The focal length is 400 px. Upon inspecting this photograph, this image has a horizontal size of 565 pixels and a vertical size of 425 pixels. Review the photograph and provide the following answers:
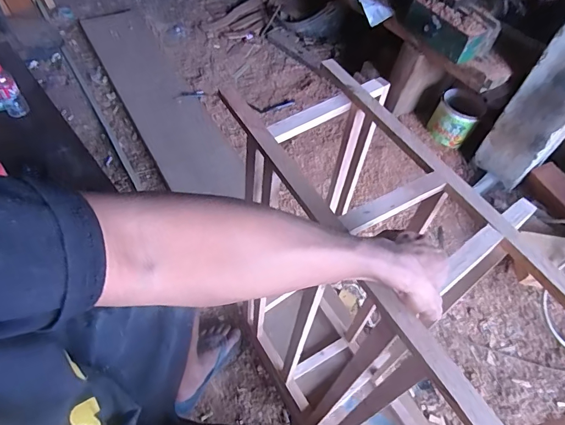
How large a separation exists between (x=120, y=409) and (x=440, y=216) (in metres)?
1.270

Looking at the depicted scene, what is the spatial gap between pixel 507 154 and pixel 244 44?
1.305 meters

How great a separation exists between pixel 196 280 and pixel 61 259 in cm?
8.5

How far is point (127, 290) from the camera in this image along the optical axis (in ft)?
0.781

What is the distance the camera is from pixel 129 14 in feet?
6.757

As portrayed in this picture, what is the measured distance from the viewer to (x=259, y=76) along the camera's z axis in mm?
1868

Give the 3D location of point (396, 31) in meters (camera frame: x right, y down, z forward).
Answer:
(0.423, -0.670, 1.497)

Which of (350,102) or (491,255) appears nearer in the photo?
(491,255)

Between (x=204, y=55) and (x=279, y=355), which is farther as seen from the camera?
(x=204, y=55)

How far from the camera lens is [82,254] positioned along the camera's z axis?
20.4 cm

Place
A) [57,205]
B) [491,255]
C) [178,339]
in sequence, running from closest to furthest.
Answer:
[57,205] → [491,255] → [178,339]

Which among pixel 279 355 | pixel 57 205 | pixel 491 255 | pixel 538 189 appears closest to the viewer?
pixel 57 205

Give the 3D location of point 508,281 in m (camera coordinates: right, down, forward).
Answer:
(0.736, 0.225, 1.317)

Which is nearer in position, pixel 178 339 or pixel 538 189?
pixel 178 339

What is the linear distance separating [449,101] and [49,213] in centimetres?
170.0

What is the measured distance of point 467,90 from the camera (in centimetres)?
160.2

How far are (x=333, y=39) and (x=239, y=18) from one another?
0.527 metres

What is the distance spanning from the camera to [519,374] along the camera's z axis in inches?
44.65

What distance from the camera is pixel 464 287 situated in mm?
591

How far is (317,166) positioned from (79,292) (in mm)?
1357

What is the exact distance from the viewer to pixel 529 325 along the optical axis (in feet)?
4.010

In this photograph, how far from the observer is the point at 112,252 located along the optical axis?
220mm

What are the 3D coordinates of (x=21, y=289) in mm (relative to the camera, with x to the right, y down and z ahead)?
(-123, 37, 191)
